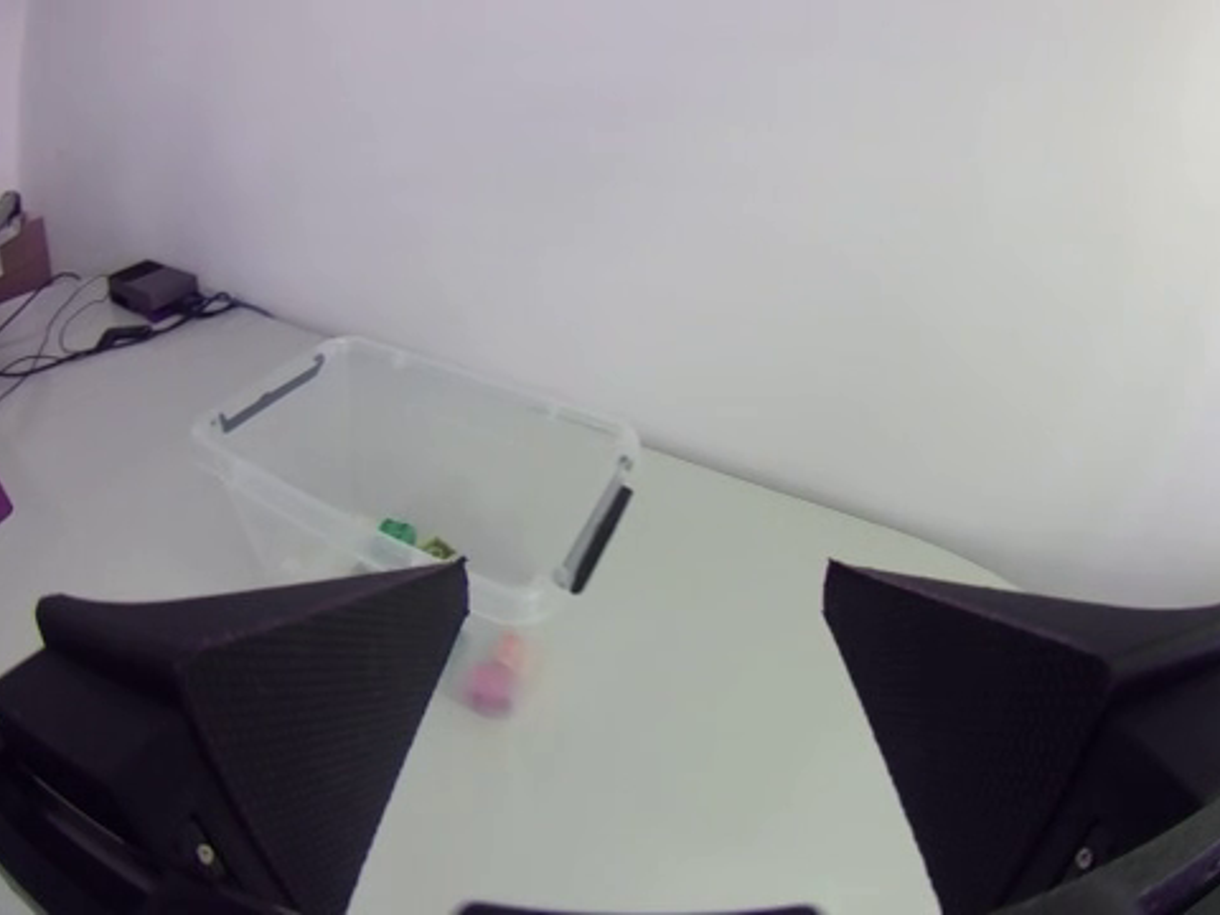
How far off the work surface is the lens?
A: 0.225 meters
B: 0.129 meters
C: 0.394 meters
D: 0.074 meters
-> C
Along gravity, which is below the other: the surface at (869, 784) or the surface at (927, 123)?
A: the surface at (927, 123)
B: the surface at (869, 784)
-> B
